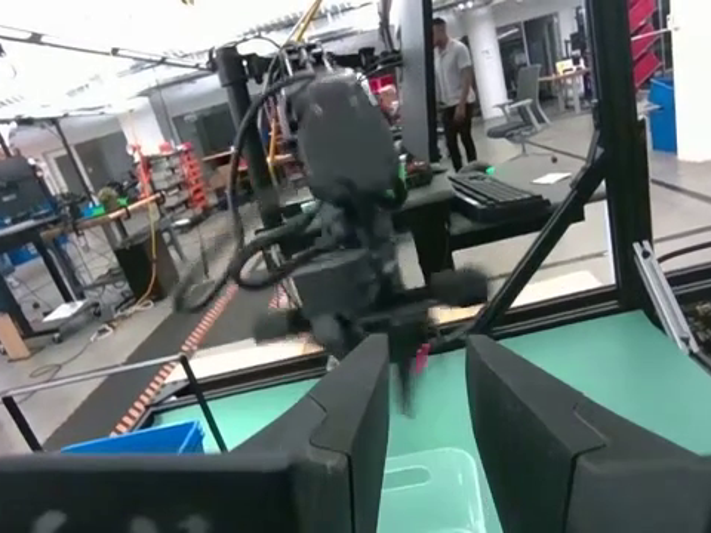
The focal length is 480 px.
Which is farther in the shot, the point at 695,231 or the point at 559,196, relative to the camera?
the point at 695,231

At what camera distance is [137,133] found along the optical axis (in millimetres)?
4727

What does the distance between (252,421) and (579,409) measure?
25.72 inches

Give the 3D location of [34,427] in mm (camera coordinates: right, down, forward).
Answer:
(-1760, 886, 2720)

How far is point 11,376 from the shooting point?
345.4 cm

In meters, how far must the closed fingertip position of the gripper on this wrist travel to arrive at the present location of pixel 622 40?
0.579

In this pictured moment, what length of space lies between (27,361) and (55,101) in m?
2.426

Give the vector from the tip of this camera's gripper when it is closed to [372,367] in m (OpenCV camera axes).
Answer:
(-0.014, -0.002, -0.023)

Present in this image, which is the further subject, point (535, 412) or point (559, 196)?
point (559, 196)

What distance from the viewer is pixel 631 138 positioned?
1.864 feet

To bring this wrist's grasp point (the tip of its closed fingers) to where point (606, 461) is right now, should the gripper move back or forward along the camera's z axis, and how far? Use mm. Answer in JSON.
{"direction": "back", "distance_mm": 56}

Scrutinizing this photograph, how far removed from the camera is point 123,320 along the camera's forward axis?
4.002 metres

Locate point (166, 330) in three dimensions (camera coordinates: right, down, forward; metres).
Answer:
(-1.347, 0.463, 3.515)

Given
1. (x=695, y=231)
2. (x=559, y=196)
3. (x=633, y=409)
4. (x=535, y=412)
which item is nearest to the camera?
(x=535, y=412)

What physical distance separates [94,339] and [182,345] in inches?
40.22

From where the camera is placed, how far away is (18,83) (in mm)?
4464

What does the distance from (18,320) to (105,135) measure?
1.885m

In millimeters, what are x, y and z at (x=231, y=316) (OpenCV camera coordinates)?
(-859, 348, 3414)

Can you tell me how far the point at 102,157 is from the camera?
469.6cm

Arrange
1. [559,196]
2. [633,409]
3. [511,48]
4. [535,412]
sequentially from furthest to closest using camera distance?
1. [511,48]
2. [559,196]
3. [633,409]
4. [535,412]

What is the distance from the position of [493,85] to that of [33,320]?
448.2 cm

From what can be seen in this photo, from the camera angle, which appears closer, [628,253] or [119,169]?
[628,253]

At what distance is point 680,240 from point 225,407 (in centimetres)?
278.0

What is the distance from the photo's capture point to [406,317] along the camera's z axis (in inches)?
13.02

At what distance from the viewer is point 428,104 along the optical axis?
0.901m

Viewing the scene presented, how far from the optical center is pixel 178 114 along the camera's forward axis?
4.732 m

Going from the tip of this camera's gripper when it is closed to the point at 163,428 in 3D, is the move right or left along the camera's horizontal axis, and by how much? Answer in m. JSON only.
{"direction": "left", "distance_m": 0.208}
